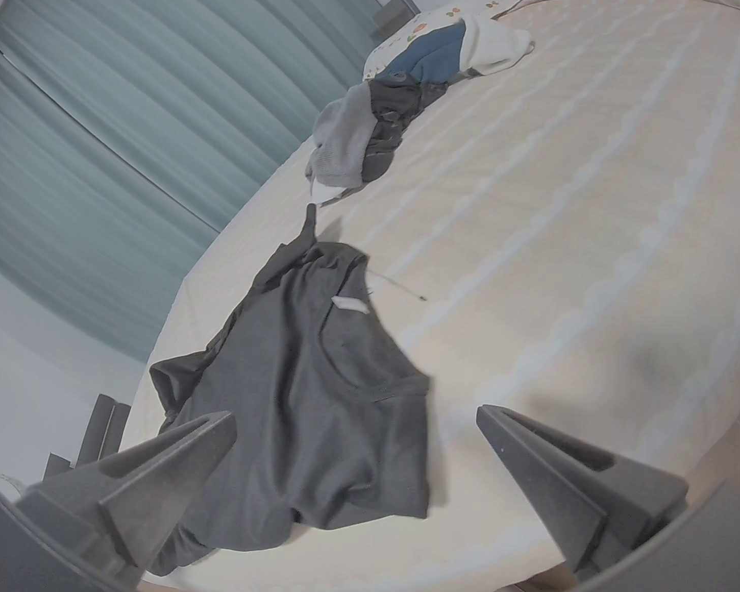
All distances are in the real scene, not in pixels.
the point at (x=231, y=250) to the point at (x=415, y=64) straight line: 29.1 inches.
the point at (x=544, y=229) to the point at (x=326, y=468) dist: 9.3 inches.
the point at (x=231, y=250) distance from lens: 31.3 inches.
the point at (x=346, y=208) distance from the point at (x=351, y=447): 12.9 inches.
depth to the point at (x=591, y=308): 5.1 inches.
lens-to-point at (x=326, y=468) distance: 6.8 inches.
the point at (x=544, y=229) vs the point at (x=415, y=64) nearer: The point at (x=544, y=229).
